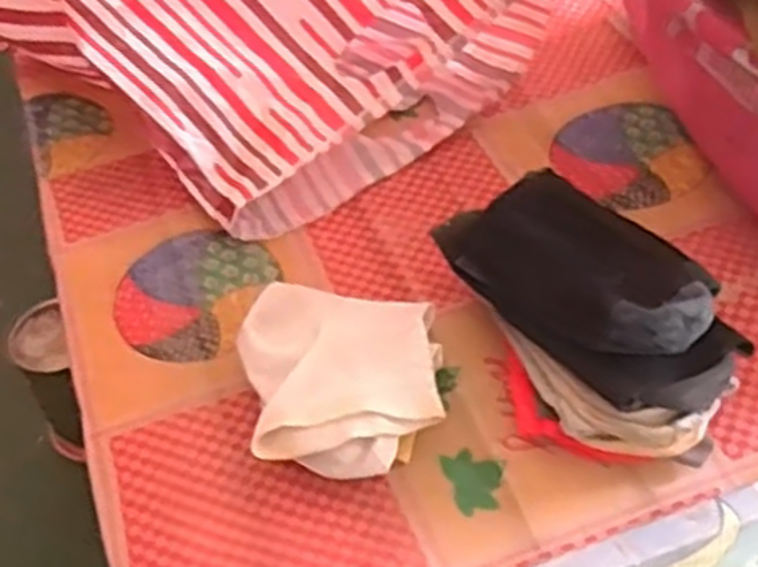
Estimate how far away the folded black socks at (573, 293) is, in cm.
53.9
